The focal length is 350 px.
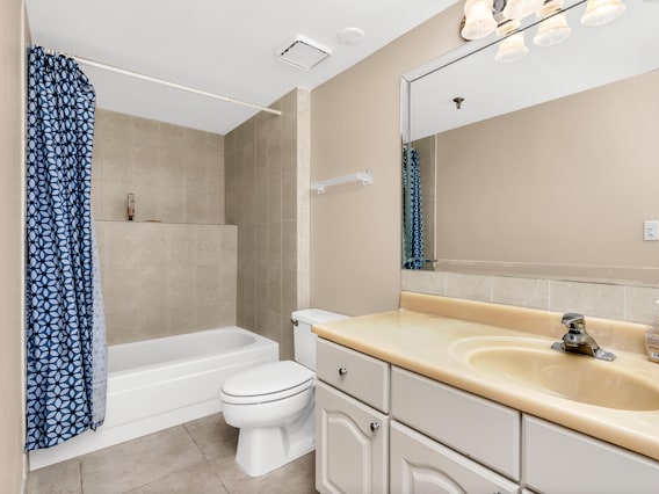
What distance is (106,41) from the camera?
6.32 ft

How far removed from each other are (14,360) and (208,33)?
1.68 meters

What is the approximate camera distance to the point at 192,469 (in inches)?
71.1

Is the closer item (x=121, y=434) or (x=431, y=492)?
(x=431, y=492)

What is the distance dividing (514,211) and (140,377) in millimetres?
2215

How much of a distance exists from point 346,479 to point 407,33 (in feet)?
6.60

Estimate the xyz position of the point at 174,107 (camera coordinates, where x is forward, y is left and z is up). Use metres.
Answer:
(2.82, 1.22, 1.11)

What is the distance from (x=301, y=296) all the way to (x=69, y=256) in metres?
1.32

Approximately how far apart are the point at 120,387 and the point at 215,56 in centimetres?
201

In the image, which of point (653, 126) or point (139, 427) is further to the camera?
point (139, 427)

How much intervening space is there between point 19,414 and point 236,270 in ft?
6.74

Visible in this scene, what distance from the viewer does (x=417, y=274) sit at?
68.0 inches

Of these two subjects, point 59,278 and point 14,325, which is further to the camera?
point 59,278

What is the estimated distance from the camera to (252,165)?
9.84ft

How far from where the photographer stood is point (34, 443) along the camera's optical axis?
1.72 meters

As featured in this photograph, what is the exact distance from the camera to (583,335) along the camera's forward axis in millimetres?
1051

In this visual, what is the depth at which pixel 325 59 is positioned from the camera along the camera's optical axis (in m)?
2.05

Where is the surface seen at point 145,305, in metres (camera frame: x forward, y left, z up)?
(2.93, 1.51, -0.48)

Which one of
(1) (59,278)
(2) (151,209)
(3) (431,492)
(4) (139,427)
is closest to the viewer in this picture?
(3) (431,492)

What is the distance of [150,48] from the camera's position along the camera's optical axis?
199 cm

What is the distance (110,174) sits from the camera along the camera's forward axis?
2938 millimetres

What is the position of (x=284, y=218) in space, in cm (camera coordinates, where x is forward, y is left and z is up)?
(258, 32, 21)

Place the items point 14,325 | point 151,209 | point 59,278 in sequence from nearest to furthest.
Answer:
1. point 14,325
2. point 59,278
3. point 151,209
